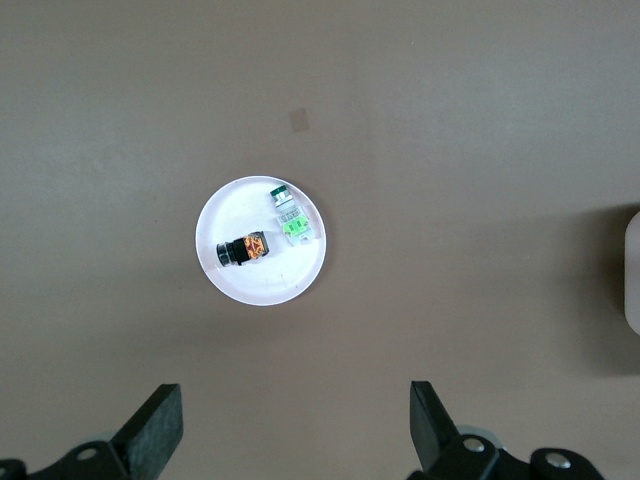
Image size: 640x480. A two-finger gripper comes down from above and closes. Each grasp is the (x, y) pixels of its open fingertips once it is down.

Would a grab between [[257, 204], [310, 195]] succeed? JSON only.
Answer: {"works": false, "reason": "off_balance"}

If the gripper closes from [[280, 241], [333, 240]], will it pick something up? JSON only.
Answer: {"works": true}

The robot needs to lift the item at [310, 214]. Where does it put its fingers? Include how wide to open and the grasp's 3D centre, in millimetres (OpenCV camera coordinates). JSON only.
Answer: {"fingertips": [[291, 279], [305, 297]], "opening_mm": 33, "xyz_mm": [-36, 64, 566]}

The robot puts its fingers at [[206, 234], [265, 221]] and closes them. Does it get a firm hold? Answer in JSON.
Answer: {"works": false, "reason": "misses"}

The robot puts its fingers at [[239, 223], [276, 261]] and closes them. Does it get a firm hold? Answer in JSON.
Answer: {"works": true}

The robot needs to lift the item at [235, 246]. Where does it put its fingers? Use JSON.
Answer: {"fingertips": [[237, 230], [251, 267]]}

